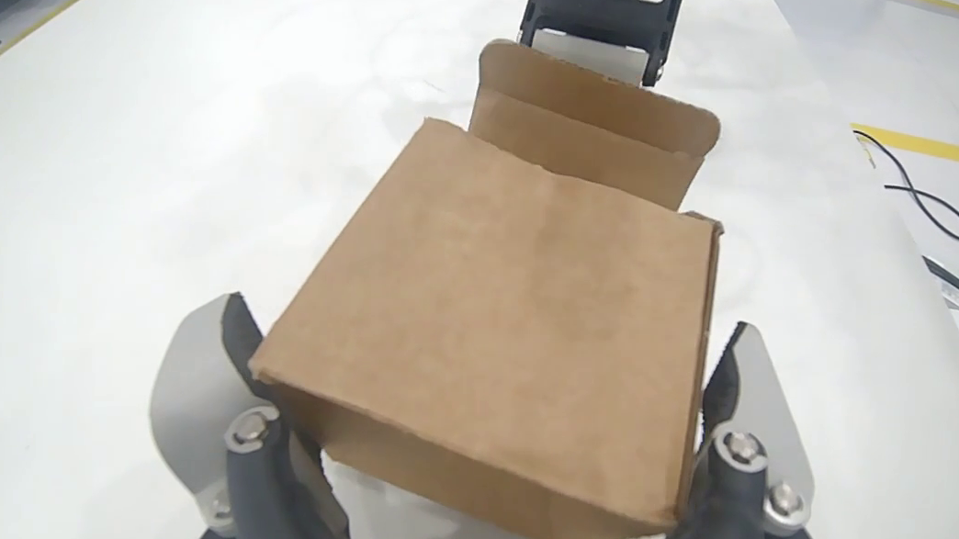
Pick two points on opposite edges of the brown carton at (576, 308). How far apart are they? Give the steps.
Physical size ≈ 8.5 cm
Endpoints: (350, 220), (703, 358)
Size in the image = √((703 - 350)² + (358 - 220)²) = 379 px
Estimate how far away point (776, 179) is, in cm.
26.2
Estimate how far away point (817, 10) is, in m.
1.976
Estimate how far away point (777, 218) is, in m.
0.241
